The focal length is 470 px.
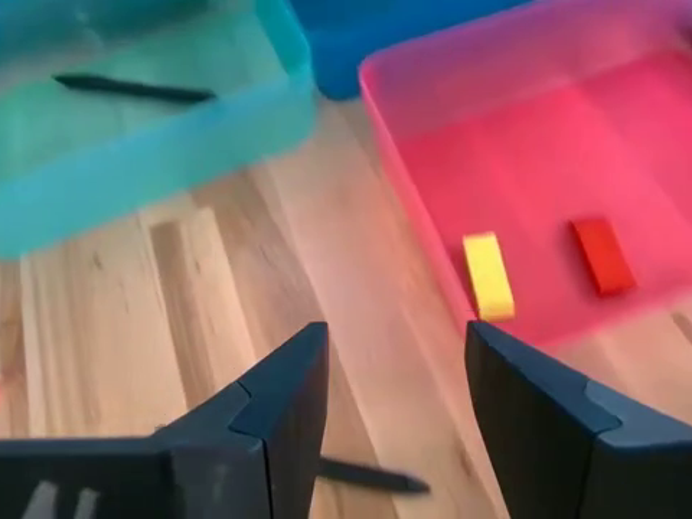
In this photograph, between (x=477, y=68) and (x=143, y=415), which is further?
(x=477, y=68)

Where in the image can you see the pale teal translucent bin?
(78, 137)

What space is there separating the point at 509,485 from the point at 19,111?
0.441 meters

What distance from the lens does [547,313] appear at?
0.856 ft

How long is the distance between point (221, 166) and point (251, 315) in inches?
4.21

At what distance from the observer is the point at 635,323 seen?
0.253 meters

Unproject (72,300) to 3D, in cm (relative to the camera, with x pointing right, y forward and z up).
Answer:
(-17.3, 29.9, -2.6)

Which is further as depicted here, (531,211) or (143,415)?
(531,211)

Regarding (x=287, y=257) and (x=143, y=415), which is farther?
(x=287, y=257)

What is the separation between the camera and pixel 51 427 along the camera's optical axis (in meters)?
0.265

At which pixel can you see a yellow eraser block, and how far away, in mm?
[490, 277], 265 mm

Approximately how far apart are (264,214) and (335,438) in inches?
5.87

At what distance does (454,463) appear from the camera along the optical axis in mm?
234

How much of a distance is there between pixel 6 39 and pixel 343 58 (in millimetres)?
278

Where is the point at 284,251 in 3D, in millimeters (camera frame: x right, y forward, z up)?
(-38, 298, 5)

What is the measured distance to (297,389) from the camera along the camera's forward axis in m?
0.073

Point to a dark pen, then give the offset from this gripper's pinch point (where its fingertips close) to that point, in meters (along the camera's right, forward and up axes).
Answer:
[136, 88], offset (-0.177, 0.260, 0.152)

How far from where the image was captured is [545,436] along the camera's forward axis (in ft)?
0.229

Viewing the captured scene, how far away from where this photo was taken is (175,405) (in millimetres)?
263

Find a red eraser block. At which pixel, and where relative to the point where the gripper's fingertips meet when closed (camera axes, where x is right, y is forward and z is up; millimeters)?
(601, 255), offset (133, 154, 21)

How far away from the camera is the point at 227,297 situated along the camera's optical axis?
0.288 meters
